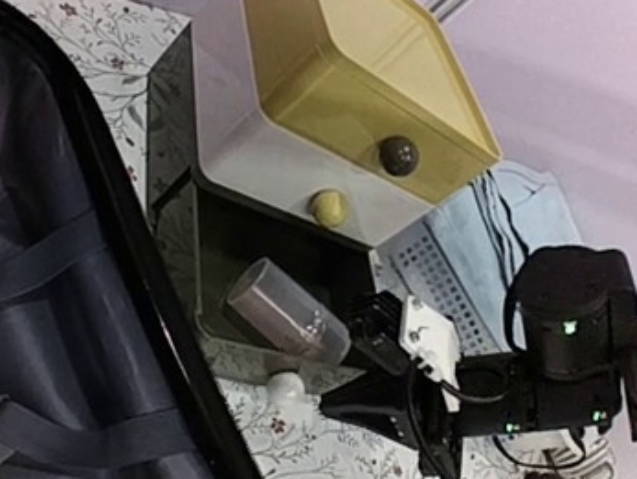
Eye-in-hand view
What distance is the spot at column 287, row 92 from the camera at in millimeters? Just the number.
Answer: 395
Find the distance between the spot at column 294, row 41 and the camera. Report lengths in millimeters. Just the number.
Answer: 398
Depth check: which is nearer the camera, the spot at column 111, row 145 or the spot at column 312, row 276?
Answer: spot at column 111, row 145
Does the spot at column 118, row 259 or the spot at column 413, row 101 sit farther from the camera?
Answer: spot at column 413, row 101
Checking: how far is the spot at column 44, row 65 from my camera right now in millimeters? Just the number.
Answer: 334
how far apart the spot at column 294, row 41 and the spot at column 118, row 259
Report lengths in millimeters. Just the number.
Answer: 187
